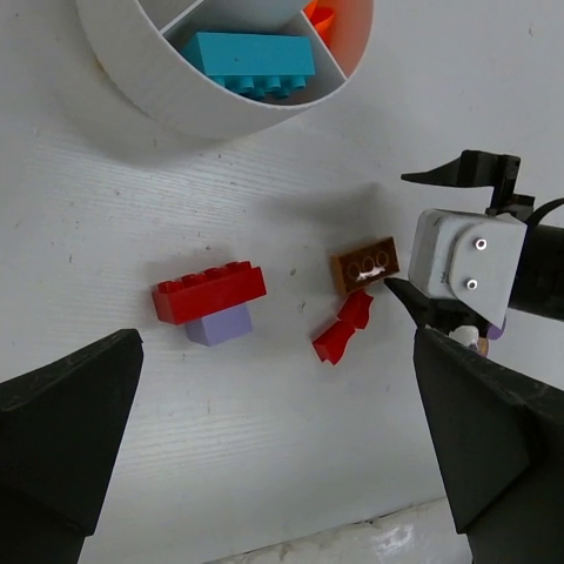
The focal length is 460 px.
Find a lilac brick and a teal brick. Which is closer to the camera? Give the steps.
Lilac brick: pixel (220, 326), depth ≈ 28.2 cm
Teal brick: pixel (248, 60), depth ≈ 21.9 cm
Compare the depths: 21.9 < 28.2
Closer: teal brick
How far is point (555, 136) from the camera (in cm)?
55.8
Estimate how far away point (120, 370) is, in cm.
13.4
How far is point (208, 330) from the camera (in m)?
0.28
